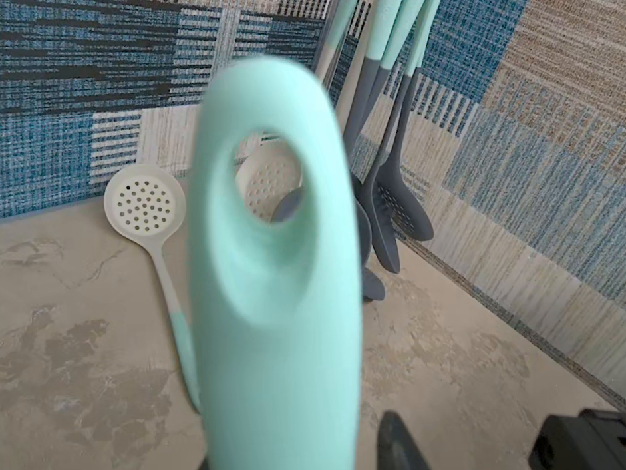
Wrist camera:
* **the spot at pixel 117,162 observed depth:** 0.64 metres.
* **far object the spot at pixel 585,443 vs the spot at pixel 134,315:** The spot at pixel 134,315.
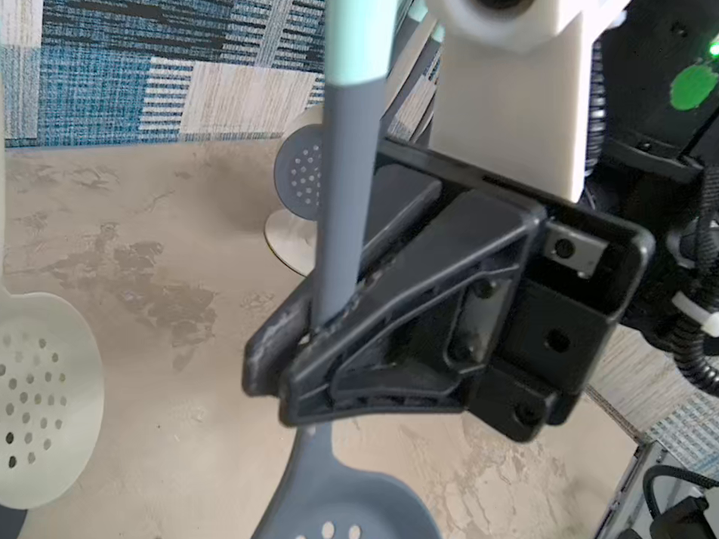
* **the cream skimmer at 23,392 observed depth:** 0.25 metres.
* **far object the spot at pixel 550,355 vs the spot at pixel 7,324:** The spot at pixel 7,324.
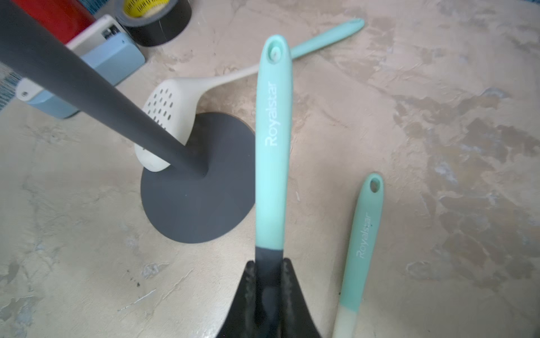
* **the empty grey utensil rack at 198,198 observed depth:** 0.20 metres.
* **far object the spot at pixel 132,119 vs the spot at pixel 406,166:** The spot at pixel 406,166.
